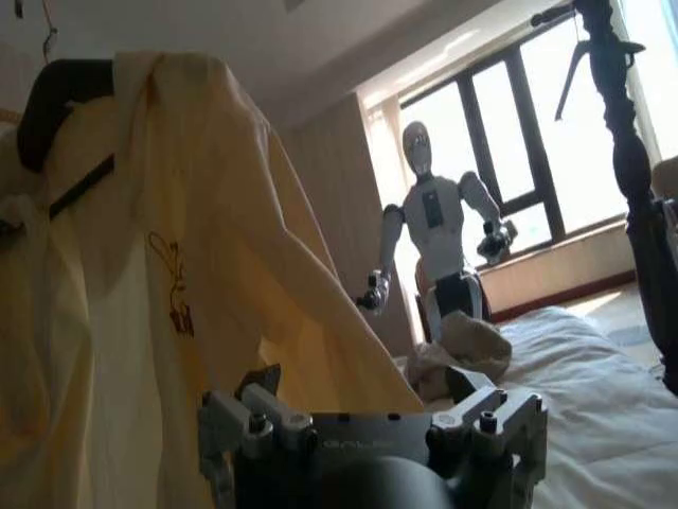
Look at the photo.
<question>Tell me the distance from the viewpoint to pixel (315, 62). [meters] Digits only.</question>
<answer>3.23</answer>
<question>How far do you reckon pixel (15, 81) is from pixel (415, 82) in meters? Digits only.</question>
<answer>3.73</answer>
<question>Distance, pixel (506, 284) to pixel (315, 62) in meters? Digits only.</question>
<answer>3.00</answer>
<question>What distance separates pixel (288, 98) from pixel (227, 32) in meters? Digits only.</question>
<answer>1.15</answer>
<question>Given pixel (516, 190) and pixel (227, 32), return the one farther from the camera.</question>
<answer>pixel (516, 190)</answer>
